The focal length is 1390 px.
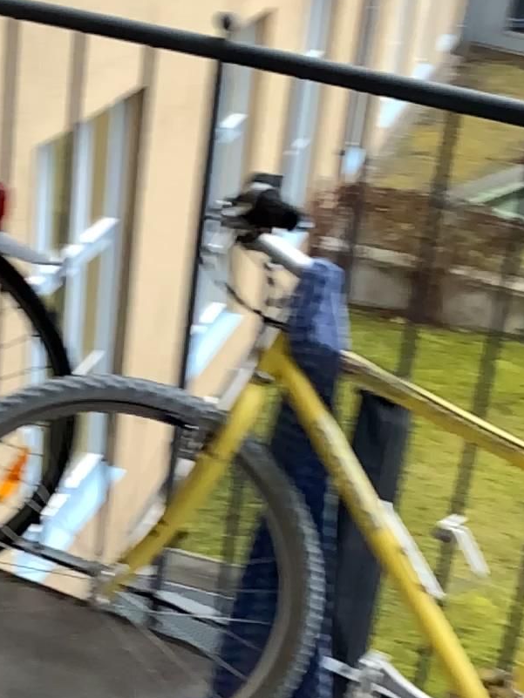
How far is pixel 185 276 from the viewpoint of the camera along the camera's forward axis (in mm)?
2226

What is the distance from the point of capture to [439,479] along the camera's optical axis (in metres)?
1.89

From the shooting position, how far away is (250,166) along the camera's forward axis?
2128 millimetres

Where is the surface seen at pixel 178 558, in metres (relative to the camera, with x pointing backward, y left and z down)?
(-2.05, 0.12, 0.31)

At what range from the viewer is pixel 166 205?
7.43ft

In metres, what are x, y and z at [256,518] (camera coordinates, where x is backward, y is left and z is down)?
(-2.06, 0.01, 0.25)

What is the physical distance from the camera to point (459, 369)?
1.90 metres

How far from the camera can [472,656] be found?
1.90 metres

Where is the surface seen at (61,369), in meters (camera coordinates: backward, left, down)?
(-2.16, 0.31, 0.03)

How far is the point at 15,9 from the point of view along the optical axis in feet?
7.32

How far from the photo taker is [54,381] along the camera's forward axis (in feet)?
6.67

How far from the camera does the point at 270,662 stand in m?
2.12
